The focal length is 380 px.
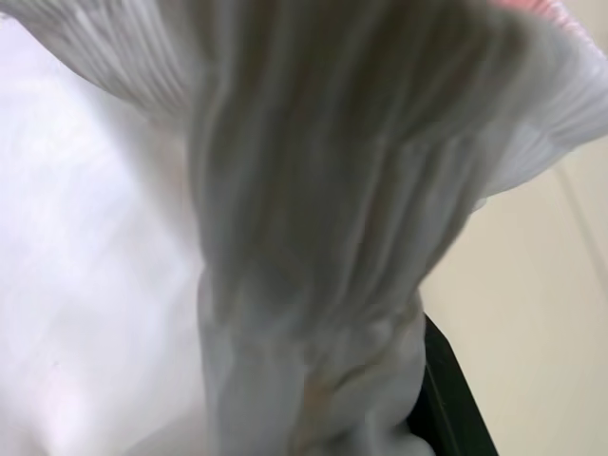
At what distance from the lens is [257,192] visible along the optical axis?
8.5cm

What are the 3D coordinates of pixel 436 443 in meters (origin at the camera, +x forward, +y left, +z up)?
(0.069, -0.025, -0.040)

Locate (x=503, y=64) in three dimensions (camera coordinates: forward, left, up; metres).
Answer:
(0.082, -0.045, 0.036)

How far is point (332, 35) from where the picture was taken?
75mm

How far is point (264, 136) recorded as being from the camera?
0.278 ft

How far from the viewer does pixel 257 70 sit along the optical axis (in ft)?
0.266

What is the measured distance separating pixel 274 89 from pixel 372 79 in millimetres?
21

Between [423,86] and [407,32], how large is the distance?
0.012m

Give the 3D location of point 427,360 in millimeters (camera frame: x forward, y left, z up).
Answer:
(63, -22, -22)

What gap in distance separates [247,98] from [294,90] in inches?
0.44

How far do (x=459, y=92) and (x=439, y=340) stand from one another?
5.3 centimetres

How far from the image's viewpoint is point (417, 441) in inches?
2.47

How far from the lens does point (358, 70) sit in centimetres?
7.8

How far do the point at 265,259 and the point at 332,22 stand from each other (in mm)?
50

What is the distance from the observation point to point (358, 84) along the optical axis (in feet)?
0.260

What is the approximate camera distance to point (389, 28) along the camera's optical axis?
0.074 m

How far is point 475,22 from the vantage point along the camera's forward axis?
0.248 feet
